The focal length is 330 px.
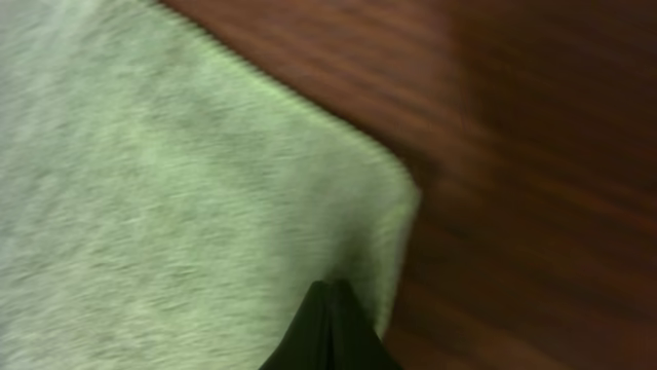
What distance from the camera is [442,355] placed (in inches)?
4.05

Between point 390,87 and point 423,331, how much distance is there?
0.08 m

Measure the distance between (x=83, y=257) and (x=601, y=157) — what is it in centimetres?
16.7

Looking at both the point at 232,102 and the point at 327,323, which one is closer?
the point at 327,323

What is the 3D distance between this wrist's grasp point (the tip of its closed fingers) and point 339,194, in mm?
33

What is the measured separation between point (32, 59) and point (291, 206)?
0.318ft

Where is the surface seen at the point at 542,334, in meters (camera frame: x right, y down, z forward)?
(0.068, 0.047, 0.103)

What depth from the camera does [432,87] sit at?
10.6 centimetres

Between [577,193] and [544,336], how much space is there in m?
0.05

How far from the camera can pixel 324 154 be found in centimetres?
10.5

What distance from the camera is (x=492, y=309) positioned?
0.10m

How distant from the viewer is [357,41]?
106 mm

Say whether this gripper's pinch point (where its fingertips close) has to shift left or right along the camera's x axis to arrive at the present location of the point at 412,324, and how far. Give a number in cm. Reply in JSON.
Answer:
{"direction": "right", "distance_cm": 2.7}

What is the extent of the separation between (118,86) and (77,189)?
3.6cm

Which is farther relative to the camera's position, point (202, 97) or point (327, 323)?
point (202, 97)

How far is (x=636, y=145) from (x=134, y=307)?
167 mm

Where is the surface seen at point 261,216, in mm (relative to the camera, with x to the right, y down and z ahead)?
(-20, 10, 105)

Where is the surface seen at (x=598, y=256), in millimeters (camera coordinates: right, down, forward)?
(86, 23, 103)

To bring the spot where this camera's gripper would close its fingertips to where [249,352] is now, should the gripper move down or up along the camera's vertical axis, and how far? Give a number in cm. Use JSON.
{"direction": "down", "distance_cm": 1.8}

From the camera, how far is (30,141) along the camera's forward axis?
10.7 cm

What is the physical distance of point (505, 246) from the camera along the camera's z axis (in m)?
0.10

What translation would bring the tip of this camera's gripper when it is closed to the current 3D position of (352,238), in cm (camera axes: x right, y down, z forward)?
(0.9, -1.8, 0.9)

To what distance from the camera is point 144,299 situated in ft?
0.34

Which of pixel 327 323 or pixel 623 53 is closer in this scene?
pixel 327 323

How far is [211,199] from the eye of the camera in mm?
105
